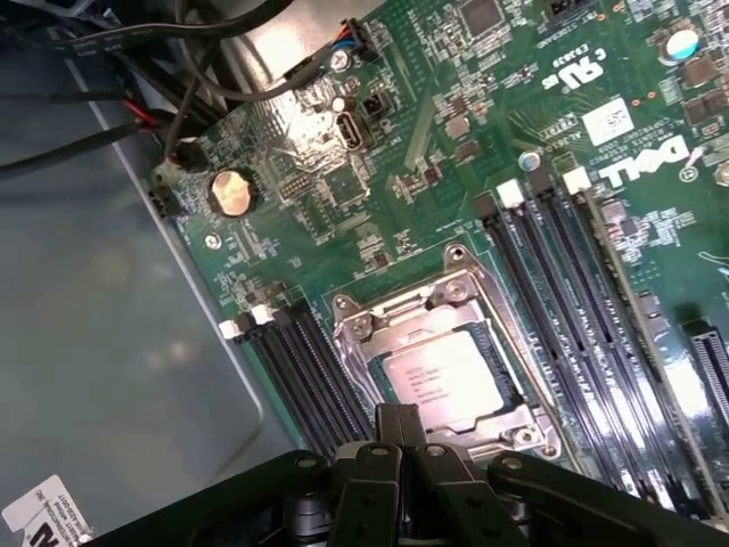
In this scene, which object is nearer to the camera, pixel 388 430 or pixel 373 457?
pixel 373 457

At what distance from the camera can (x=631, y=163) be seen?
15.4 cm

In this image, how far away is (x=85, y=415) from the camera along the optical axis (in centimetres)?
15.2

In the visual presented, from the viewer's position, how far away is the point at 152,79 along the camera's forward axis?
20.4 centimetres

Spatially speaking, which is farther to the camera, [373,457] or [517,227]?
[517,227]

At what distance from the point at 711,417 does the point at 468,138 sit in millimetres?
140

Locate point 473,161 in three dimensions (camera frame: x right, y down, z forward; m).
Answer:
(0.041, -0.044, 0.169)

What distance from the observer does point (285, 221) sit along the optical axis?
0.202m

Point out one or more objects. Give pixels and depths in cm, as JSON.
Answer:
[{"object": "green motherboard", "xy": [478, 149], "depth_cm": 16.8}, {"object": "coin battery", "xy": [230, 192], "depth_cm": 20.0}, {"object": "cpu", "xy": [443, 377], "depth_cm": 19.0}]

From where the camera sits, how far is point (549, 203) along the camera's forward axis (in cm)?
15.9

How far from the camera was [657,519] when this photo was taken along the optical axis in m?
0.077

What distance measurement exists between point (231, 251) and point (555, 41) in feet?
0.521

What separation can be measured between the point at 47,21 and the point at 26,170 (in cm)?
7.5

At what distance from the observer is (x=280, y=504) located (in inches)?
3.65

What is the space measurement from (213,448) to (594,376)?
0.161 meters

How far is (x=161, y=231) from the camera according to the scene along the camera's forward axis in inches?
8.47

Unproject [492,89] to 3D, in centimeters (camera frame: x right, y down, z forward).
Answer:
(4.6, -6.8, 16.1)

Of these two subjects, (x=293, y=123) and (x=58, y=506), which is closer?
(x=58, y=506)
